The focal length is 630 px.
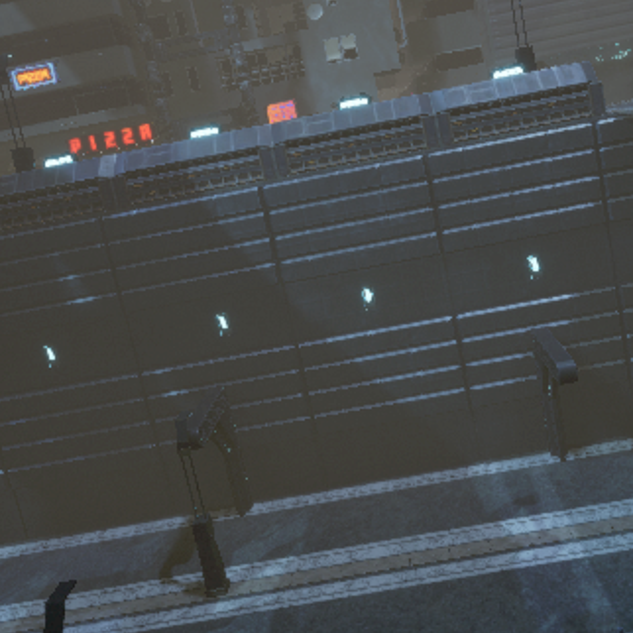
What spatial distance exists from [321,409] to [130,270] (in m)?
8.73

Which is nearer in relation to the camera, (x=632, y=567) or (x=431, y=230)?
(x=632, y=567)

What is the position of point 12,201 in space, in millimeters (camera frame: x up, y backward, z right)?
(4440, -24057, -11139)

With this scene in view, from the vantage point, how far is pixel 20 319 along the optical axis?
24.7 meters

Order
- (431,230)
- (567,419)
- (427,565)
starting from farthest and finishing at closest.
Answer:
1. (567,419)
2. (431,230)
3. (427,565)

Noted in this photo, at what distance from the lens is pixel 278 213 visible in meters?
22.5

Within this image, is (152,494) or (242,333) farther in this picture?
(152,494)

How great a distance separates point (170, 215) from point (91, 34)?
14.4m

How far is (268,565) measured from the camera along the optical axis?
22274 millimetres

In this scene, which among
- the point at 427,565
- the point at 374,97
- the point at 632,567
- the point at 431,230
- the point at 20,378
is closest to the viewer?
the point at 632,567

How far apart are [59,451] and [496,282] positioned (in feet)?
58.2

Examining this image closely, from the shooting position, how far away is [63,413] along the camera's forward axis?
84.2 feet

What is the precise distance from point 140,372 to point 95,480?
475 centimetres

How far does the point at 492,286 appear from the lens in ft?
74.5

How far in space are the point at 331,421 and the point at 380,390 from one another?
2231mm

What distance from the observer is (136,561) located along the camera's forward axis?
2441 cm

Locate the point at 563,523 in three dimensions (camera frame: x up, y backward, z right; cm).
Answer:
(-636, -2040, 785)

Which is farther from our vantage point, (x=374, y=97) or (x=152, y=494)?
(x=374, y=97)

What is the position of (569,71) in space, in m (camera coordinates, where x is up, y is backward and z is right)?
(8.78, -20.78, 9.09)

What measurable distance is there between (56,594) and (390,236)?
14.2 m

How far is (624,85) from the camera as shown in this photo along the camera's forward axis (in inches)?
1184

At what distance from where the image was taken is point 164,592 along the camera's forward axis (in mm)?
22405

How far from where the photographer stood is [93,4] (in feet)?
98.7
